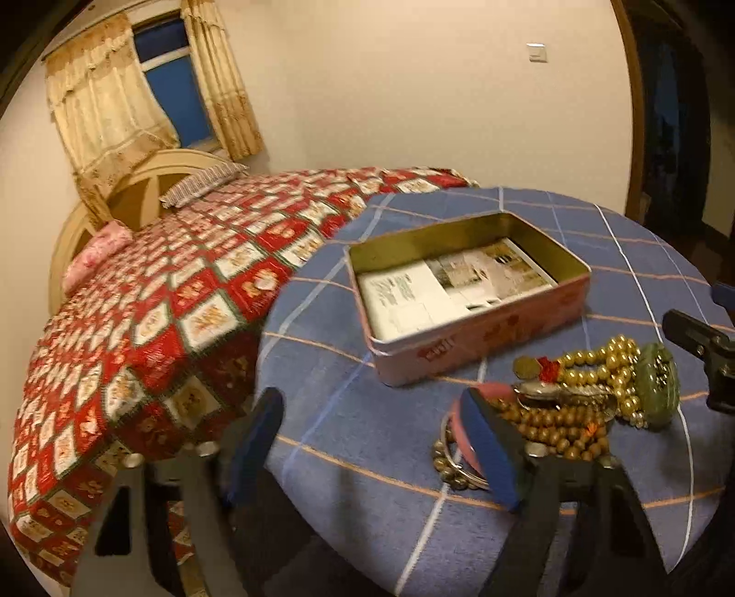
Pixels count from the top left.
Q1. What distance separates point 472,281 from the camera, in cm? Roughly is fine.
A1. 27 cm

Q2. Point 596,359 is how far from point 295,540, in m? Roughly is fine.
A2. 0.24 m

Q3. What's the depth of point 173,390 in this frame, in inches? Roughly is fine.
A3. 12 in

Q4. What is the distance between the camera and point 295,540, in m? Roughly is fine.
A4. 0.12 m

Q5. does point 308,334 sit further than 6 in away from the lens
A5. yes

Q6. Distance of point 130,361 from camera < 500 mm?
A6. yes

